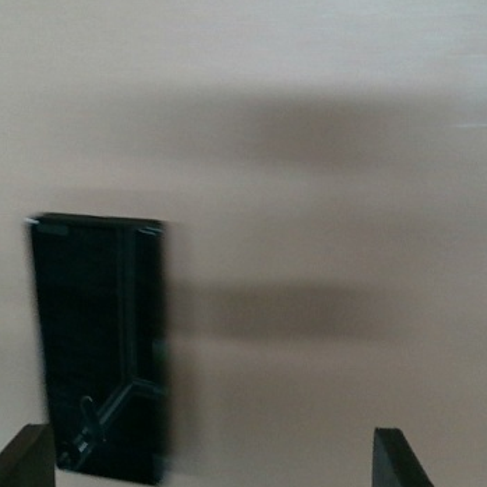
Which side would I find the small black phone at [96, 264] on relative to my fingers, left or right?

I'd say left.

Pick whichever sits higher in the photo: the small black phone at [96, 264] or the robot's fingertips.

In the photo, the small black phone at [96, 264] appears higher than the robot's fingertips.

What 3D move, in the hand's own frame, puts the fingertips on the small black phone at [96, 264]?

Shift 0.067 m left, 0.037 m up and 0.115 m forward.

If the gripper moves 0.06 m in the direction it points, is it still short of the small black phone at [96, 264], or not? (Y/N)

Y

